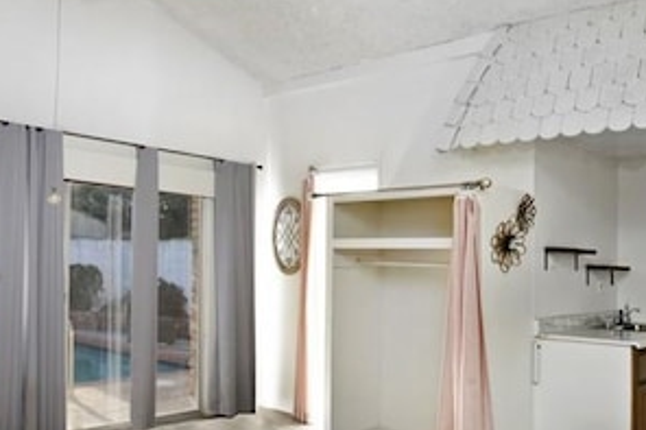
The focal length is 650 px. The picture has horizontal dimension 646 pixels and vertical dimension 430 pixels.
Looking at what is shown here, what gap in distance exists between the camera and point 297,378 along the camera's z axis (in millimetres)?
6081

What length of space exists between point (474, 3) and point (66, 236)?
3.70m

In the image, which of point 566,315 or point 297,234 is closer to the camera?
point 566,315

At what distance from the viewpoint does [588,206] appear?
5449 millimetres

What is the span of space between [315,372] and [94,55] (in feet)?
11.3

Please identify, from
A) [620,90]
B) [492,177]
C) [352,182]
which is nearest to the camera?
[620,90]

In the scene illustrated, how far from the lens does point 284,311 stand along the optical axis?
21.2ft

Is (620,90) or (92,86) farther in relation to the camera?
(92,86)

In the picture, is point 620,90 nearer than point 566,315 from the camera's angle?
Yes

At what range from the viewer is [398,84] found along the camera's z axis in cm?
571

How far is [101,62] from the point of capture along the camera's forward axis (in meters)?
5.60

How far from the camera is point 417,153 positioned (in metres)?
5.47

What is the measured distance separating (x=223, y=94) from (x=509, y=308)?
3.54 meters

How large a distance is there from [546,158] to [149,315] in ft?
11.5

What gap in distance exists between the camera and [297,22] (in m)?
5.59

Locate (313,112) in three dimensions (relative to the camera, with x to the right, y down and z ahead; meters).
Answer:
(-0.09, -1.00, 6.36)

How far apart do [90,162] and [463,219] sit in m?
3.13

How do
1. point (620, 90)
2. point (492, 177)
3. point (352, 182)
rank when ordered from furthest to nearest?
point (352, 182), point (492, 177), point (620, 90)

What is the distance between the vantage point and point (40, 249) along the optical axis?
4951 millimetres

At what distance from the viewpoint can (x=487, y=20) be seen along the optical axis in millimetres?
5019

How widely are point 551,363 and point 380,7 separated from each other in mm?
2978

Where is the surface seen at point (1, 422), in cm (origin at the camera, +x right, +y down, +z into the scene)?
(-236, 152, 473)

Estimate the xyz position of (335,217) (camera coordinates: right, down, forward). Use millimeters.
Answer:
(97, 22, 5189)
